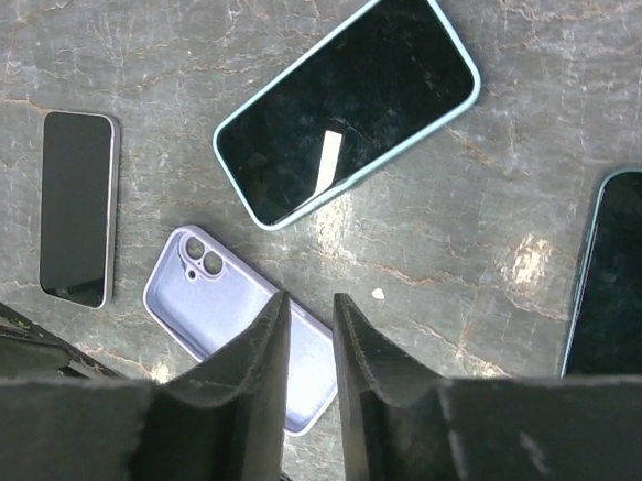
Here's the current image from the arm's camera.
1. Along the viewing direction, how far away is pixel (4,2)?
Approximately 33.7 centimetres
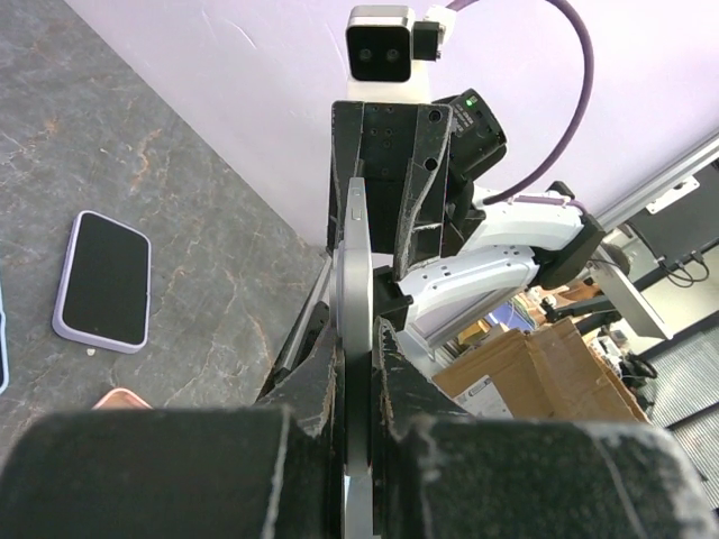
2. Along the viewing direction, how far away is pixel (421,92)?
Approximately 29.8 centimetres
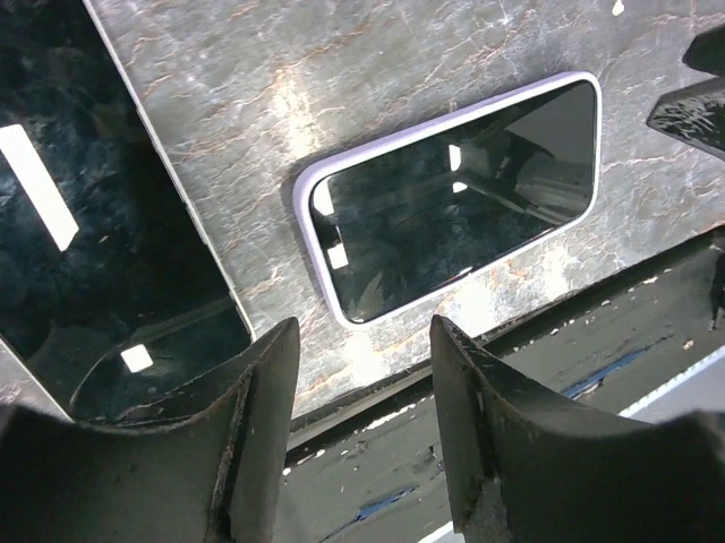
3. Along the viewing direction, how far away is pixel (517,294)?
Approximately 24.9 centimetres
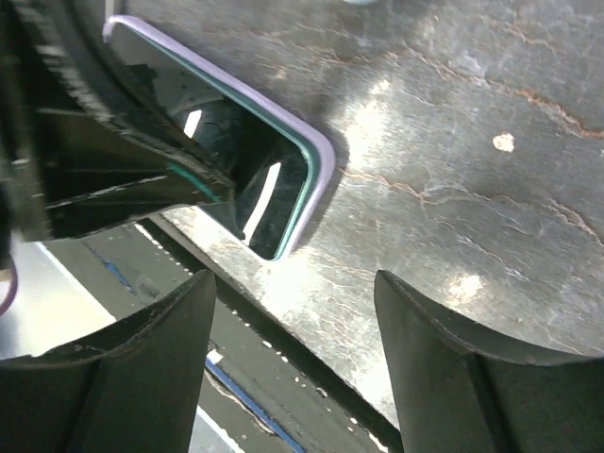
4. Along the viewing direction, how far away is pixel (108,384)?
Approximately 6.5 centimetres
